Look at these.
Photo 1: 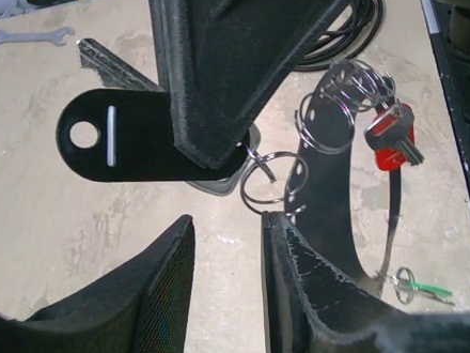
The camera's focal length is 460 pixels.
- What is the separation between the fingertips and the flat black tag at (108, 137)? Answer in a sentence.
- Distance from the claw tips to the flat black tag at (108, 137) is estimated at 5.7cm.
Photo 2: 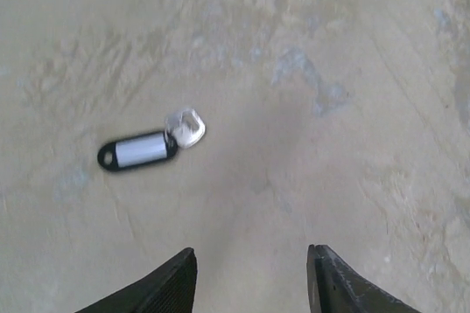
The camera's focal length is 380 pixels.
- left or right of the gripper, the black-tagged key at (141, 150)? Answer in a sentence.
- In this image, the black-tagged key at (141, 150) sits on the gripper's left.
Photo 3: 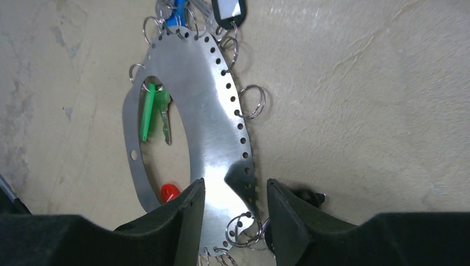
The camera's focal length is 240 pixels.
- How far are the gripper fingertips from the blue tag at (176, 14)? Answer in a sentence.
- The distance from the fingertips to the blue tag at (176, 14) is 13.3cm.
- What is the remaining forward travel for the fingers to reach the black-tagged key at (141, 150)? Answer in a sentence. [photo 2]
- Along where the gripper points, the separation between its tips and the black-tagged key at (141, 150) is 8.9cm.
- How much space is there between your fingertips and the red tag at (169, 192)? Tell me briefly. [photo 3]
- Distance from the fingertips to the red tag at (169, 192): 7.5cm.
